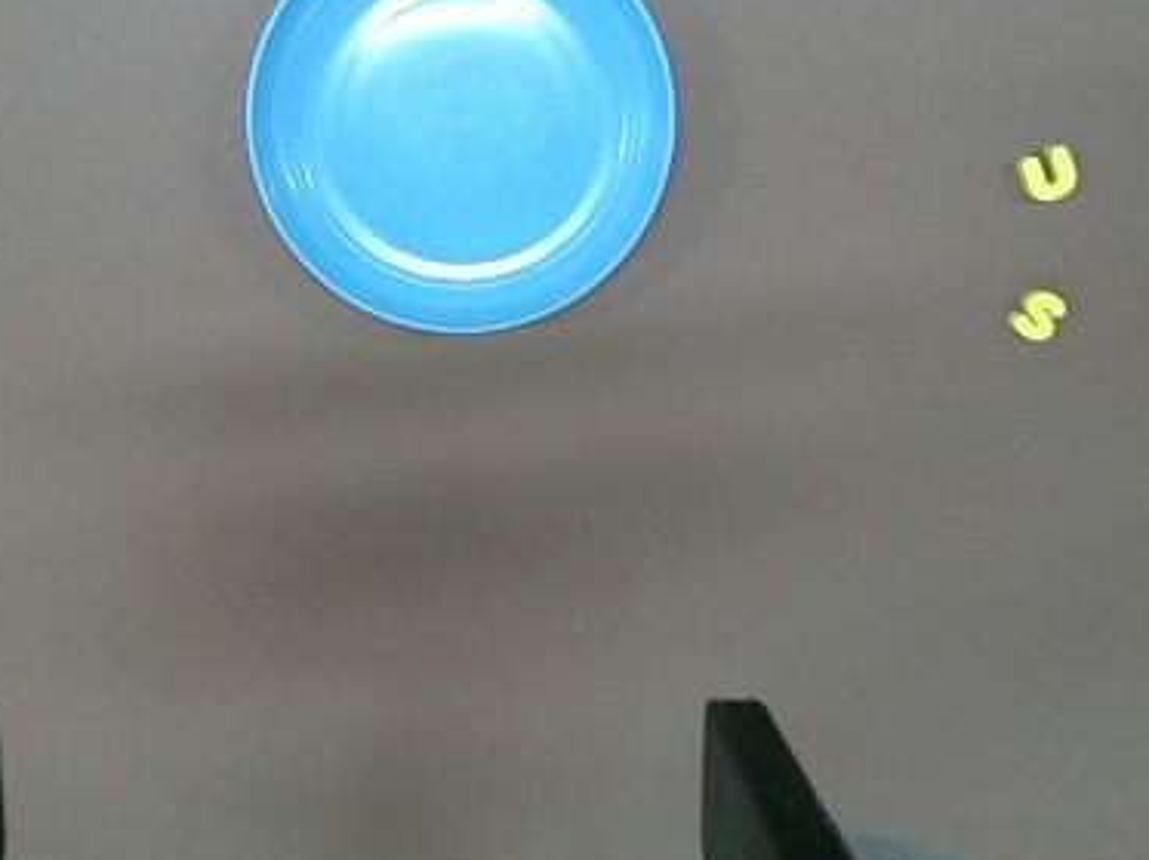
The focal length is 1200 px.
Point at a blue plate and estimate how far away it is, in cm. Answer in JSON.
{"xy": [460, 115], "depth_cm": 56.8}
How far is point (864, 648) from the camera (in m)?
0.614
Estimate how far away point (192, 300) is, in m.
0.591
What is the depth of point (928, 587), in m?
0.608
